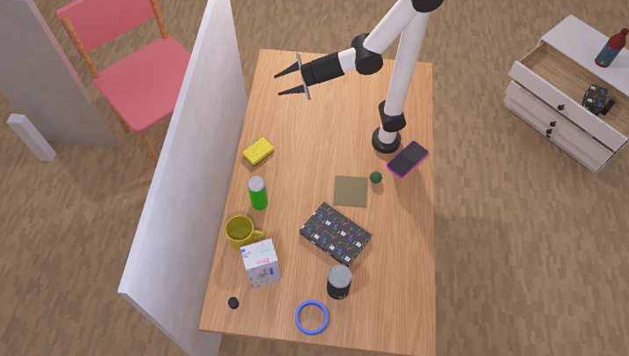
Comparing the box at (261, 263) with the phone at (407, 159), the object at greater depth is the phone.
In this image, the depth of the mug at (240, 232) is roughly 1.52 metres.
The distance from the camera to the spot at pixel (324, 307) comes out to 1.39 metres.
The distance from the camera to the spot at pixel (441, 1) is 1.12 metres.
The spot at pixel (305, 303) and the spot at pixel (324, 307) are 0.06 metres apart.
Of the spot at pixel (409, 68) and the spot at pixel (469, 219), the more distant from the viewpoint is the spot at pixel (469, 219).
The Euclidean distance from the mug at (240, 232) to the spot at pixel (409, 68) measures 0.69 metres.
